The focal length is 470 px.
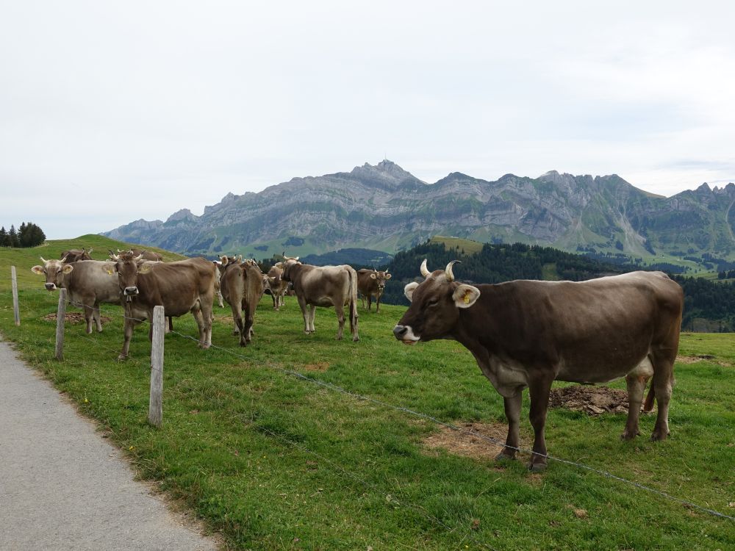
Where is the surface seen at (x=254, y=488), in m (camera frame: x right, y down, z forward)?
(-1.75, 3.29, 7.26)

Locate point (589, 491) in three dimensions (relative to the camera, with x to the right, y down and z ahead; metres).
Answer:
(3.57, 3.47, 7.52)

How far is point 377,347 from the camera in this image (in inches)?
748

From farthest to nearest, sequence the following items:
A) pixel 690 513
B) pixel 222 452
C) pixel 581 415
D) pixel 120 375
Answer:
pixel 120 375, pixel 581 415, pixel 222 452, pixel 690 513

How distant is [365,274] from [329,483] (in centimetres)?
2586

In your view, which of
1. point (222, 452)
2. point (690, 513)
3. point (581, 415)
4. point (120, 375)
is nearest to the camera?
point (690, 513)

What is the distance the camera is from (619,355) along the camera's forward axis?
8.86 m

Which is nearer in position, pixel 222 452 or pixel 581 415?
pixel 222 452

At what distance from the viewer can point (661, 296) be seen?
935 cm

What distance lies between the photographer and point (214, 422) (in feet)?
33.0

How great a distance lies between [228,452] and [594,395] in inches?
371

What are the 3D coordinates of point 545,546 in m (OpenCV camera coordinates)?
(2.32, 3.54, 6.14)

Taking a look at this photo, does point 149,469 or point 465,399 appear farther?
point 465,399

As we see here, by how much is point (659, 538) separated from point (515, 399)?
301cm

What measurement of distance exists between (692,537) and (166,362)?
45.2ft

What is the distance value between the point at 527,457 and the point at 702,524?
284cm

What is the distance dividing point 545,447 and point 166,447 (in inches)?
274

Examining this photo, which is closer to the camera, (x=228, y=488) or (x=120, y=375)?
(x=228, y=488)

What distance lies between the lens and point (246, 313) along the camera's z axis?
58.8 feet

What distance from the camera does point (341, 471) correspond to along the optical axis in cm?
812

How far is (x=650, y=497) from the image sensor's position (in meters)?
7.38

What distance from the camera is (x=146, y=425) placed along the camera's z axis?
377 inches

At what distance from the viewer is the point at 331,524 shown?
21.1 ft
